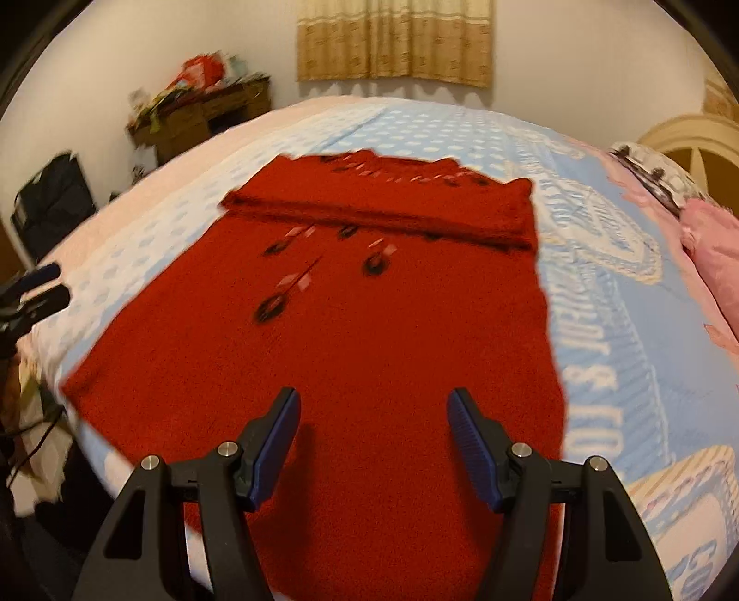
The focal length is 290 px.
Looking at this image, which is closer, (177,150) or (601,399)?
(601,399)

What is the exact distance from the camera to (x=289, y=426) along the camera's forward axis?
0.314 feet

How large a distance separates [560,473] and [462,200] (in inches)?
12.46

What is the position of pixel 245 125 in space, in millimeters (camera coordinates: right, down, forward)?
(-458, -693, 773)

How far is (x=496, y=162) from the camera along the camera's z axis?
1.465 ft

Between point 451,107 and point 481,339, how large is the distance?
4.100 feet

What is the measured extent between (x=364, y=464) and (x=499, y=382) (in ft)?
0.273

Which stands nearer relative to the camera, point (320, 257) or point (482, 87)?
point (320, 257)

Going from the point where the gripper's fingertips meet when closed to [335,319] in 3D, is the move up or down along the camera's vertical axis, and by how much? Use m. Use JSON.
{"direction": "up", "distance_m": 0.036}

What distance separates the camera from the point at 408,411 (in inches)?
5.25

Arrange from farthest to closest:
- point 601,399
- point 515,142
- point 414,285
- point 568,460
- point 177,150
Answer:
point 177,150 → point 515,142 → point 414,285 → point 601,399 → point 568,460

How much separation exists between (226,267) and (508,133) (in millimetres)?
840

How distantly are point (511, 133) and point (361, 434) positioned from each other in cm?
90.3

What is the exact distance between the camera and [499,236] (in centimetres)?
24.7

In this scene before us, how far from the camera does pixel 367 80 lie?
1632 mm

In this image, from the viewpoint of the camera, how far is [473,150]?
0.483 metres

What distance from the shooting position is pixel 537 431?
0.115m

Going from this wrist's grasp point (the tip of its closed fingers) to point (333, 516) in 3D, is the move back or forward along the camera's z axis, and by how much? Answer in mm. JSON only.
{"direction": "back", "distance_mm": 33}

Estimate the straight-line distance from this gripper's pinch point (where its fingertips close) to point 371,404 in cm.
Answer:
1.0

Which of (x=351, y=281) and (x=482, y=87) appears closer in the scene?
(x=351, y=281)

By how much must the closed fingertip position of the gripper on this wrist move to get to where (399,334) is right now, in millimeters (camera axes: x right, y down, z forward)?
(15, -27, 42)

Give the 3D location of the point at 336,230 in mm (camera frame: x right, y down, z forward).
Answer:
(-35, -87, 272)

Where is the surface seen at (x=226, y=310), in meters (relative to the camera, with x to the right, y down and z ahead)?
(-0.108, -0.006, 0.191)

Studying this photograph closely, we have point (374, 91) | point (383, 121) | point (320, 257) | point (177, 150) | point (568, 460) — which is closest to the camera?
point (568, 460)

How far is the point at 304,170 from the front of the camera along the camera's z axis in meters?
0.395

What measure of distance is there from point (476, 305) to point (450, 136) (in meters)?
0.577

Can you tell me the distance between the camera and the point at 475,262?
22.9 centimetres
